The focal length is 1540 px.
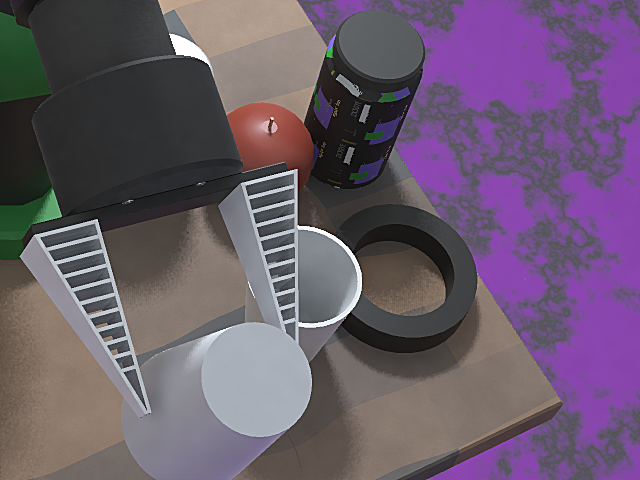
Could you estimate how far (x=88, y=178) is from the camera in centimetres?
64.4

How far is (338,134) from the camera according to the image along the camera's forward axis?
3.603 ft

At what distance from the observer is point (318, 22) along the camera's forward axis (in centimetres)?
218.0

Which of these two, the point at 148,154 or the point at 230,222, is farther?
the point at 230,222

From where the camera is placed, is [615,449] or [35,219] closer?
[35,219]

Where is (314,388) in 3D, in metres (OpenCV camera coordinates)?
(-0.004, 0.103, 1.066)

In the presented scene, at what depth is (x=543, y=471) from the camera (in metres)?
1.879

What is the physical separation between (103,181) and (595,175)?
156.7cm

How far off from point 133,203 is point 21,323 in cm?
41.2

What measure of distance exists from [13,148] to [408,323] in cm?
29.7

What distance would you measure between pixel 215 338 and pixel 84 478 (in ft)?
1.350

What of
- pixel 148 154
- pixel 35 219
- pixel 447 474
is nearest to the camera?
pixel 148 154

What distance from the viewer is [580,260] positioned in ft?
6.738

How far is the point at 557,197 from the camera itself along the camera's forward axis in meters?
2.101

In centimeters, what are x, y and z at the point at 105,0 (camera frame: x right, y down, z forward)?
(-9.2, -10.3, 66.3)

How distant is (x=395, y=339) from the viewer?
1077mm

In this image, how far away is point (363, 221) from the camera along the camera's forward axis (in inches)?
43.96
